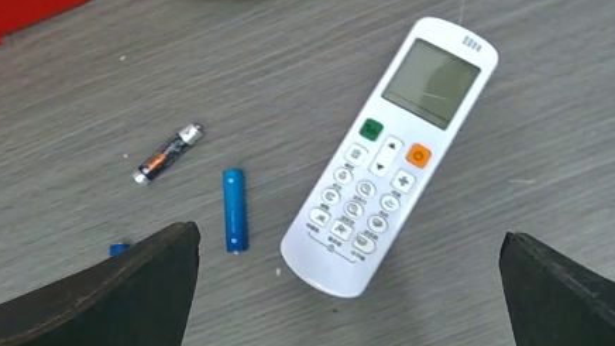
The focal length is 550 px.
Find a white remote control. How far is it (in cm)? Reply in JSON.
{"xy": [344, 229], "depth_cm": 25.7}
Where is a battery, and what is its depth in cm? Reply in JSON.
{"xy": [184, 140], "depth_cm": 29.0}
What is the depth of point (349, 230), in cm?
25.6
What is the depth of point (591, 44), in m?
0.28
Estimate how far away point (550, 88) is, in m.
0.28
